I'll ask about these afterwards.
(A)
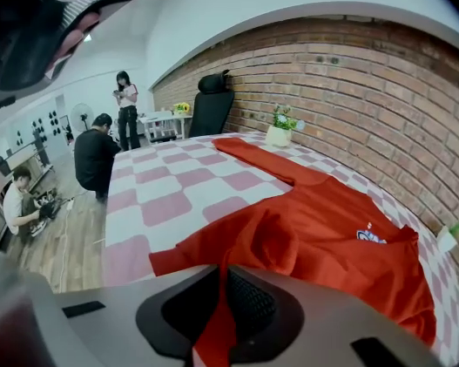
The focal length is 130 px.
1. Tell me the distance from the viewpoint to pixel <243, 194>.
Approximately 0.252 meters.
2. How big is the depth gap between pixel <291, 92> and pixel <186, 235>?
Estimated 0.433 meters.
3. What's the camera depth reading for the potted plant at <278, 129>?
About 0.541 meters.
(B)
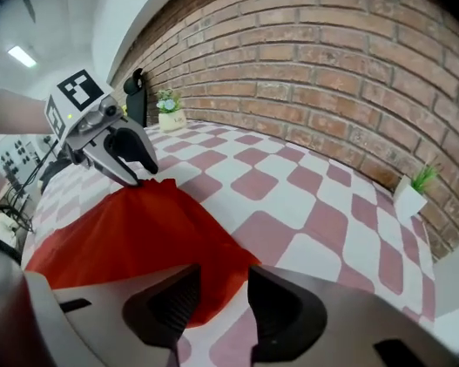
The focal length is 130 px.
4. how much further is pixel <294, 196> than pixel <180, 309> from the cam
0.158 meters.
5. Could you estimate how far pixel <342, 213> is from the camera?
Pixel <342, 213> sits about 0.182 meters away.
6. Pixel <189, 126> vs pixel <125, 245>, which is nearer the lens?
Pixel <125, 245>.
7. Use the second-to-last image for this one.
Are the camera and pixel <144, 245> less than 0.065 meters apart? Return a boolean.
False
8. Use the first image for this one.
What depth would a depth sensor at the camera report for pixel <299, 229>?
Pixel <299, 229> sits about 0.178 meters away.
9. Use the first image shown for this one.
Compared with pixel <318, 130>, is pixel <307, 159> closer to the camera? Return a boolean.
True
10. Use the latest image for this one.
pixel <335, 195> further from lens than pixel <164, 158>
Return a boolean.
False
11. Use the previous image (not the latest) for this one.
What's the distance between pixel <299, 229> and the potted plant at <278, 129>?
Roughly 0.483 meters in a straight line.
